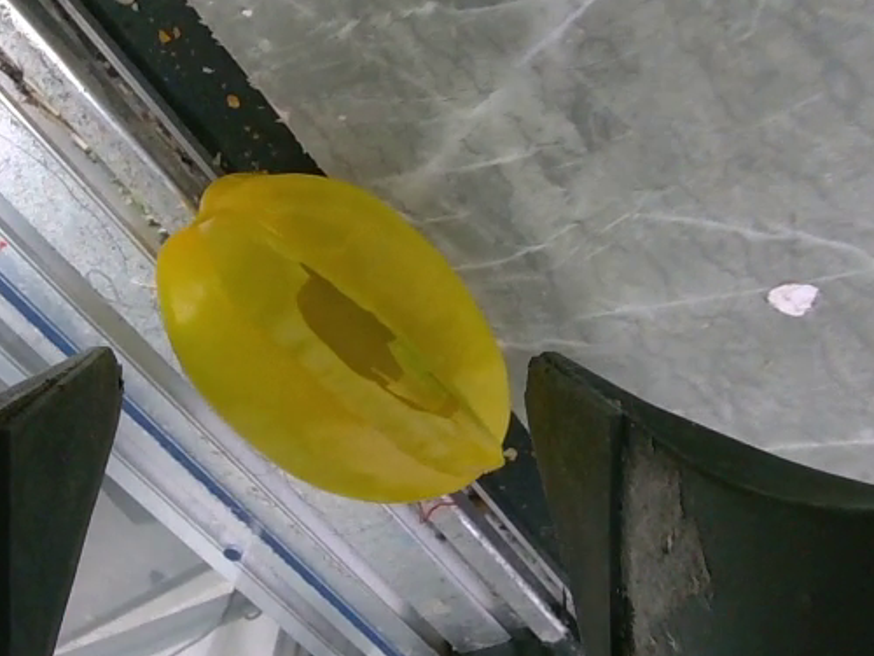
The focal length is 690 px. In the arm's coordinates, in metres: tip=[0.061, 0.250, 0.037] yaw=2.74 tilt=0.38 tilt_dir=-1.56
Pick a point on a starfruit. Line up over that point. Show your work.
Starfruit: at (329, 334)
Spot straight below the gripper: (334, 356)
Error right in the picture ≈ 0.002 m
Error up in the picture ≈ 0.012 m
Picture right, in the arm's axes = (cos(yaw), sin(yaw)) = (cos(2.74), sin(2.74)) = (-0.920, 0.391)
Picture up, in the arm's axes = (-sin(yaw), cos(yaw)) = (-0.391, -0.920)
Move = error right * picture right + error up * picture up = 0.002 * (-0.920, 0.391) + 0.012 * (-0.391, -0.920) = (-0.007, -0.010) m
Target = tip + move = (0.061, 0.250) + (-0.007, -0.010) = (0.054, 0.240) m
Distance to move = sqrt((-0.007)^2 + (-0.010)^2) = 0.012 m
Lined up to begin with (within 0.02 m)? 0.012 < 0.02, so yes
